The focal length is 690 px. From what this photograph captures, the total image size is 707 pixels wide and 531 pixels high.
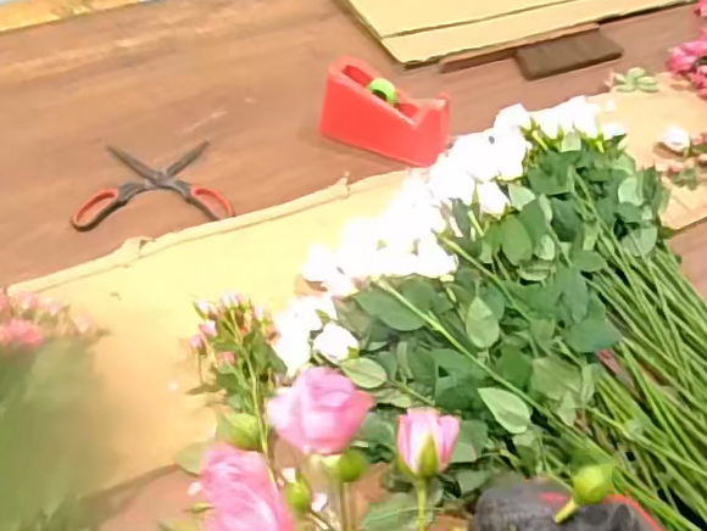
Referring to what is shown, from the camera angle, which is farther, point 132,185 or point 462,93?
point 462,93

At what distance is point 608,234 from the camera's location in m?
0.90

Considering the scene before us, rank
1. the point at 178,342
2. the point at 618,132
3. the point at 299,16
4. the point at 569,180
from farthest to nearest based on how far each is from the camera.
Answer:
the point at 299,16 > the point at 618,132 > the point at 569,180 > the point at 178,342

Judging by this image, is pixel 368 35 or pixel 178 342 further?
pixel 368 35

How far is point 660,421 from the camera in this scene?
0.77 m

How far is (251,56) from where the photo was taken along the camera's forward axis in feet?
4.33

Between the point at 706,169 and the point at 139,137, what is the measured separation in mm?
907

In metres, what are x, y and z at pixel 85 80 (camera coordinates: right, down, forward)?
(-0.464, -0.320, 1.201)

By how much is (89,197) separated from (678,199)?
89.1cm

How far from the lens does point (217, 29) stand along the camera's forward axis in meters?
1.40

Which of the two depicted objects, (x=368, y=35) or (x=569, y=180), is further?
(x=368, y=35)

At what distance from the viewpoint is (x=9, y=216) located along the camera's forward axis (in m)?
0.95

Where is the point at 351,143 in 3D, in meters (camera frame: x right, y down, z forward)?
(-0.003, -0.196, 1.105)

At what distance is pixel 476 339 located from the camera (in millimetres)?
741

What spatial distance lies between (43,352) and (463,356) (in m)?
0.42

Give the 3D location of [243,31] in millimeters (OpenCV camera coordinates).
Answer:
(-222, -473, 1395)

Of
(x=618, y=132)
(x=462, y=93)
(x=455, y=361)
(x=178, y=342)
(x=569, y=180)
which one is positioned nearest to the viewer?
(x=455, y=361)

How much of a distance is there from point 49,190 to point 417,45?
754mm

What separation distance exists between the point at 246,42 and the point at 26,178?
548 millimetres

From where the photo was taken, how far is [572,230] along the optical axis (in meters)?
0.85

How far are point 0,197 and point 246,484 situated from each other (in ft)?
2.93

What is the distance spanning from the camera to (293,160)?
1095mm

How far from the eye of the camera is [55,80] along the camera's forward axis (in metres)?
1.20
